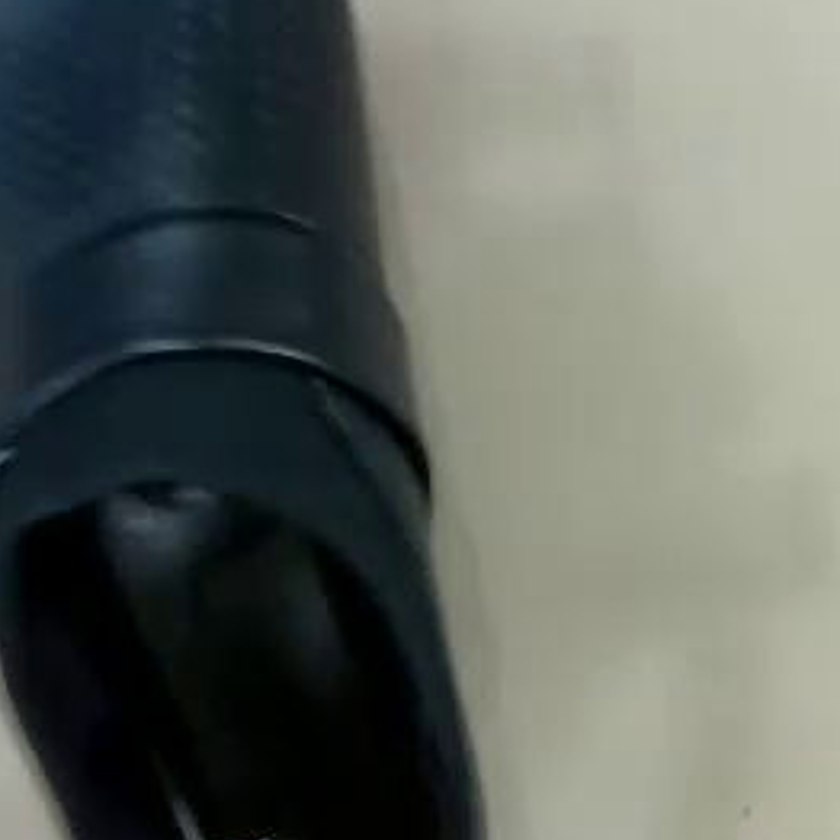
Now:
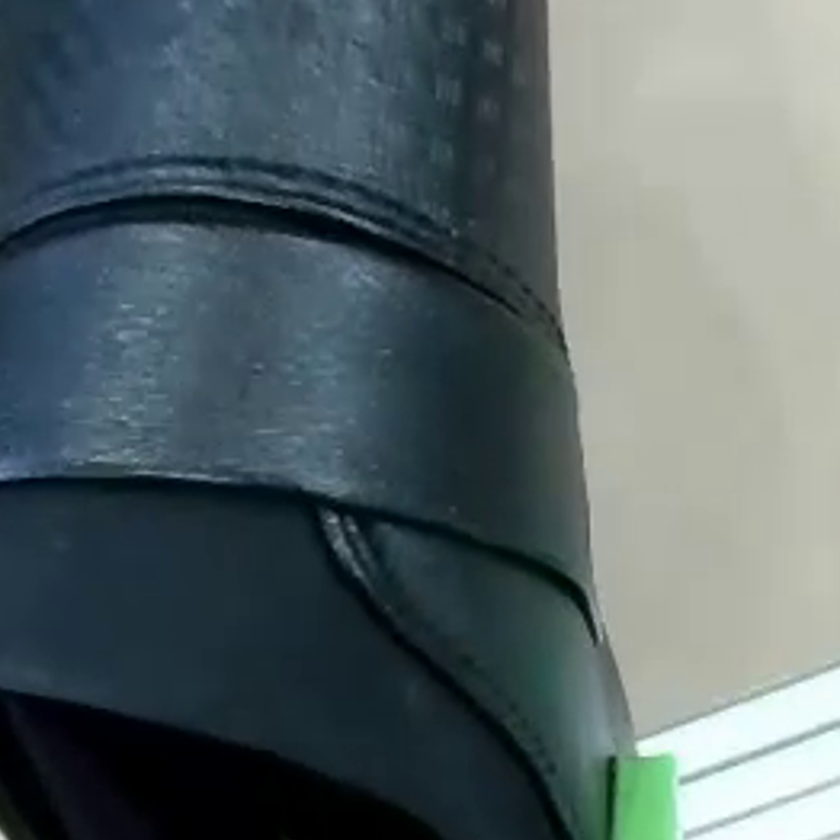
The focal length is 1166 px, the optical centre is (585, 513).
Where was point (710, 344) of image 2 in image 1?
hidden
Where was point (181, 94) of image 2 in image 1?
moved
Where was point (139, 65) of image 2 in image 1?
moved
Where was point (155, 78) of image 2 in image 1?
moved
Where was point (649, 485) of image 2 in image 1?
hidden
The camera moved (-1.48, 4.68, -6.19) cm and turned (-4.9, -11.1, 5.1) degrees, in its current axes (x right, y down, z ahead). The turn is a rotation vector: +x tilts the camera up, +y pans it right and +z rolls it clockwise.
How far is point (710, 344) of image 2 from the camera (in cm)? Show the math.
In image 1: hidden, so can't triangulate
Depth ≈ 32.5 cm
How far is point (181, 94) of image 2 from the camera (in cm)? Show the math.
In image 1: it moved, so can't triangulate
Depth ≈ 9.7 cm
